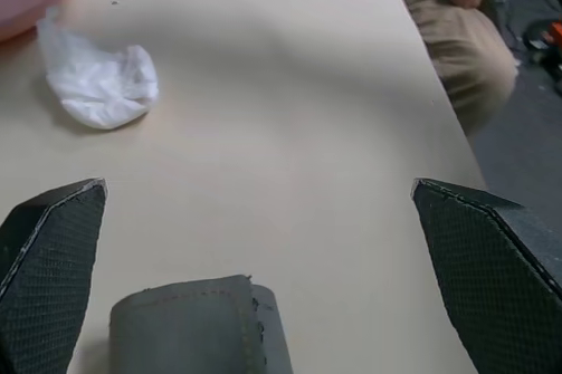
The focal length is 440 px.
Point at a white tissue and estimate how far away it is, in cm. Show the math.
Position in the image: (105, 89)
Edges: (43, 55), (153, 103)
Span in pixels = sqrt((153 - 43)**2 + (103 - 55)**2) = 120 px
Real span ~ 7.8 cm
Depth = focal length * real span / span in pixels = 440 * 7.8 / 120 = 28.6 cm
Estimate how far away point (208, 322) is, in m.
0.15
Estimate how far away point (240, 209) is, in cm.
22.7
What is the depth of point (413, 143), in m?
0.27
